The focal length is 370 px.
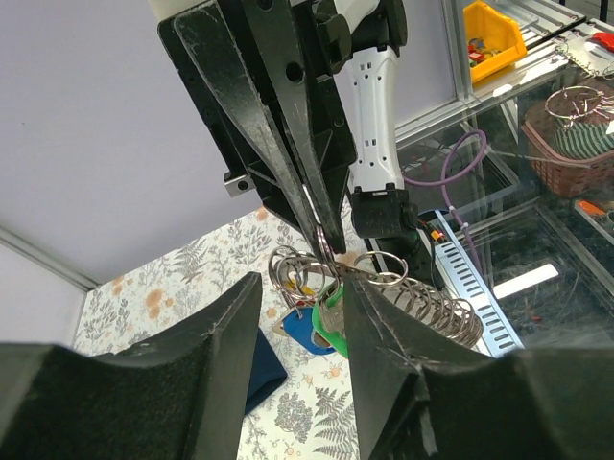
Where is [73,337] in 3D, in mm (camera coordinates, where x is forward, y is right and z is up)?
(858, -548, -240)

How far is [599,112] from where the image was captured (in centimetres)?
62.2

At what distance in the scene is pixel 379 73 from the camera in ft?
1.633

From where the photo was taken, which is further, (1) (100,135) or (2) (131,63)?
(1) (100,135)

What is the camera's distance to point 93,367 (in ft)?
0.124

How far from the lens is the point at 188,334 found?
0.083 metres

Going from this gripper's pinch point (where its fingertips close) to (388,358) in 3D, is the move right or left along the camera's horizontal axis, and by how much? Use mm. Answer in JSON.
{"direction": "right", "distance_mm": 18}

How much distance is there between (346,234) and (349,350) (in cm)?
58.2

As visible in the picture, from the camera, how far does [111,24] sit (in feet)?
1.947

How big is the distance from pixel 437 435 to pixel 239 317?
61mm

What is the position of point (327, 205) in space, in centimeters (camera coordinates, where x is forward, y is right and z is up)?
(15.1, 0.7, 1.2)

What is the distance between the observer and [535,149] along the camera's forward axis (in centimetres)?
63.3

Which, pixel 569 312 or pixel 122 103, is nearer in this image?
pixel 569 312

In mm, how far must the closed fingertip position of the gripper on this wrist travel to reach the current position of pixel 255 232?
669

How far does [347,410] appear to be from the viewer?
50.8 centimetres

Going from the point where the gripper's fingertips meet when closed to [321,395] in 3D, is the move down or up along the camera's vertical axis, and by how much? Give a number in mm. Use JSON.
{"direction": "down", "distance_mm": 213}

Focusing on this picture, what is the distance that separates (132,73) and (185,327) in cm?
70.0

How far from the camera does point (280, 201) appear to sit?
20.1 centimetres

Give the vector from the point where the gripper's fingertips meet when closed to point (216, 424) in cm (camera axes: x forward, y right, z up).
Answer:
(-7.5, -1.5, -1.9)

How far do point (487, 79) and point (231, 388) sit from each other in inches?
34.84

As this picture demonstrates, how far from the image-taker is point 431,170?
718 mm

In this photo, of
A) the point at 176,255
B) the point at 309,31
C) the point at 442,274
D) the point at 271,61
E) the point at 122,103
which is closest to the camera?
the point at 271,61

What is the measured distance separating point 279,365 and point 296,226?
0.449 m

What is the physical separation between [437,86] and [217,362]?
0.823 metres

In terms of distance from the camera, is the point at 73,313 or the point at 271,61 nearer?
the point at 271,61

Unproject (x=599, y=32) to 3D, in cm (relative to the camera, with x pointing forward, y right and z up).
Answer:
(73.4, 57.6, 40.3)

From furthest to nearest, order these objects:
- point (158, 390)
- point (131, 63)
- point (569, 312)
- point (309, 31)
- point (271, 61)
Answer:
1. point (131, 63)
2. point (569, 312)
3. point (309, 31)
4. point (271, 61)
5. point (158, 390)
